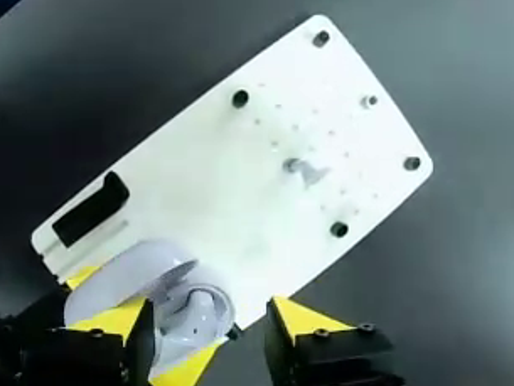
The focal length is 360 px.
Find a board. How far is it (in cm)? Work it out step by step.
Pixel: (258, 160)
Edges: (171, 120), (301, 286)
Size in pixels = sqrt((301 - 171)^2 + (286 - 120)^2) = 211 px
True size ≈ 15.8 cm
Depth = focal length * true size / size in pixels = 360 * 15.8 / 211 = 27.0 cm
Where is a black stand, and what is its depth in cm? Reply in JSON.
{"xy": [91, 209], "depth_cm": 23.2}
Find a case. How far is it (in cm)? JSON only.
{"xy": [162, 292], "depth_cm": 10.7}
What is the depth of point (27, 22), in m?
0.266
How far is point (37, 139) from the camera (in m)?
0.265
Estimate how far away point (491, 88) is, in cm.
26.5
